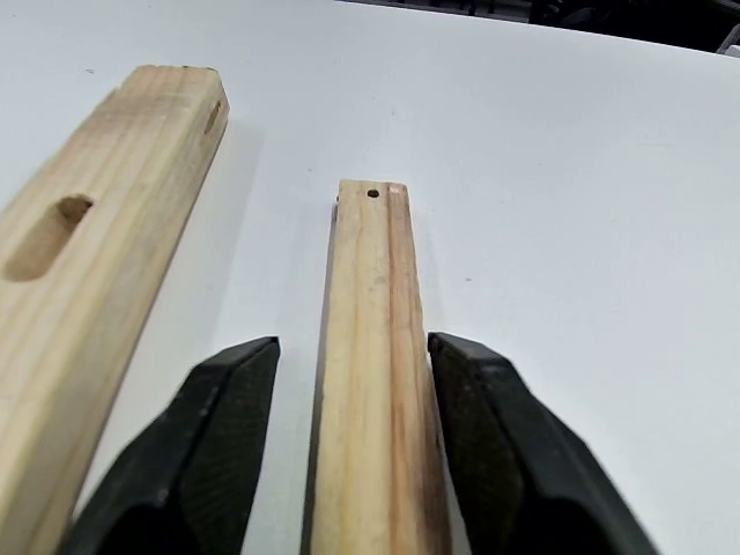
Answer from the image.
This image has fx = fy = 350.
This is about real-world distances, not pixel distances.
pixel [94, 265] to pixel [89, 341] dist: 2 cm
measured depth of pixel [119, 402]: 9 cm
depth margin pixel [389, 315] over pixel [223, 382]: 3 cm
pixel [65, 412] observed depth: 7 cm
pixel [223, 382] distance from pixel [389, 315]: 5 cm
